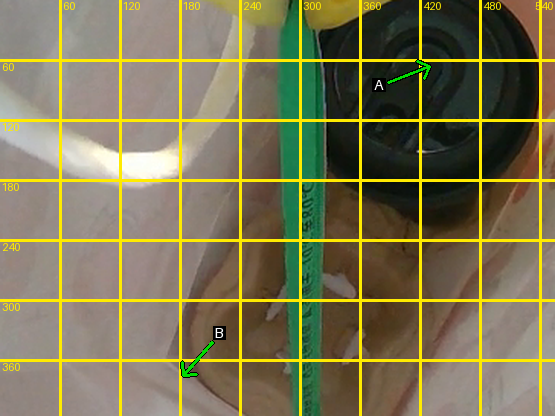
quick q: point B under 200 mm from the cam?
no

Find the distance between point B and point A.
roughly 174 mm

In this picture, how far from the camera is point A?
roughly 213 mm

